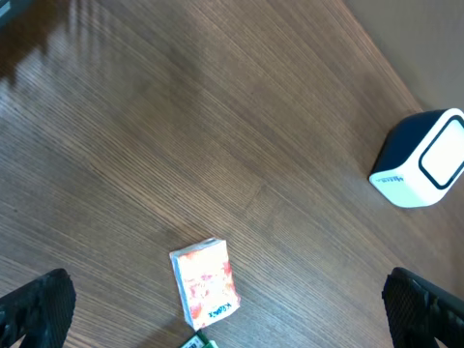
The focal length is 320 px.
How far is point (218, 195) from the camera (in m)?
0.336
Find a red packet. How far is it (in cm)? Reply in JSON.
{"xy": [201, 264], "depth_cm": 29.2}
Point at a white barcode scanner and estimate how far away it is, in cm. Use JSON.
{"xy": [433, 143], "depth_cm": 39.1}
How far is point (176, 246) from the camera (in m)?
0.313
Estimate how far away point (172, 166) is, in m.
0.314
